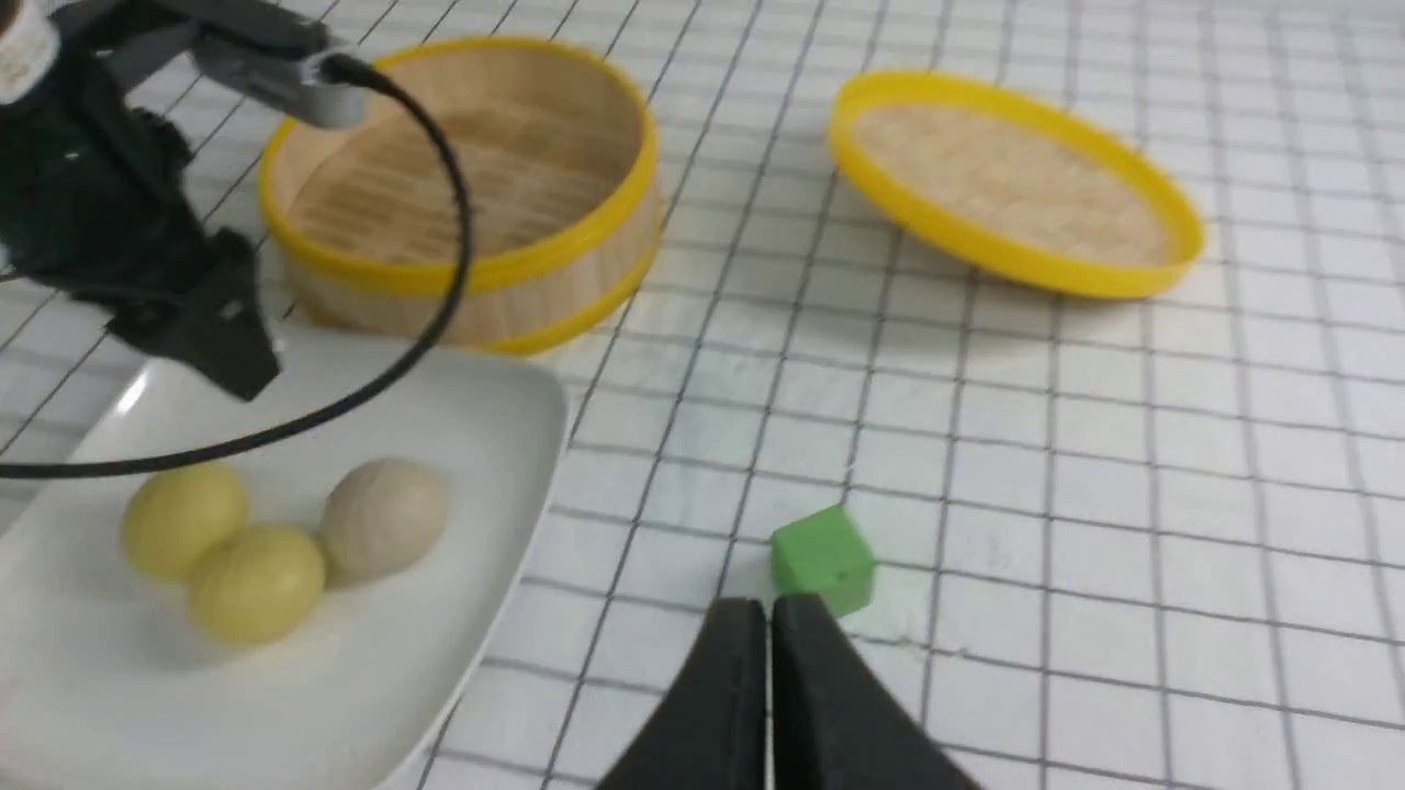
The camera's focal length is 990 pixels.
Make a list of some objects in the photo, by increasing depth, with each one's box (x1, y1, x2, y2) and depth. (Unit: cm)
- yellow potato: [187, 526, 326, 646]; 40.1 cm
- green cube: [771, 506, 875, 618]; 41.4 cm
- white tray: [0, 327, 567, 790]; 41.6 cm
- yellow potato: [122, 463, 249, 582]; 42.4 cm
- beige potato: [322, 458, 450, 583]; 42.5 cm
- yellow round lid: [829, 72, 1203, 298]; 58.9 cm
- round wooden basket: [260, 37, 662, 354]; 62.6 cm

